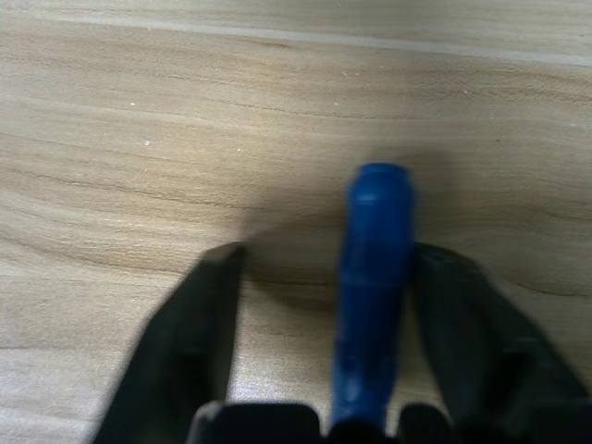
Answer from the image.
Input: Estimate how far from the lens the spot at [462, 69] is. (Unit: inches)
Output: 4.3 inches
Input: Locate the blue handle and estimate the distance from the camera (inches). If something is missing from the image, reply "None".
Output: [374, 288], 3.5 inches
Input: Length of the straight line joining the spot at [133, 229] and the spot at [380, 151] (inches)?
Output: 3.1 inches
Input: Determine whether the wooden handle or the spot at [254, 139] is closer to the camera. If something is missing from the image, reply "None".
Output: None
